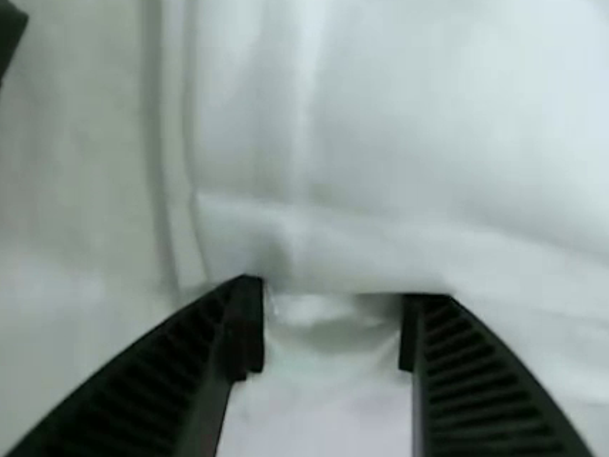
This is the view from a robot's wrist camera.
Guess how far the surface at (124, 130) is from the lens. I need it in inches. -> 4.4 in
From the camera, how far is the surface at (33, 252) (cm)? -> 12.2 cm
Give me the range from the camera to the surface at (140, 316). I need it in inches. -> 5.1 in
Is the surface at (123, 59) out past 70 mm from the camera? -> yes
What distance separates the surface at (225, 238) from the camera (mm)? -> 121 mm
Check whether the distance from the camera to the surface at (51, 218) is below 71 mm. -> no
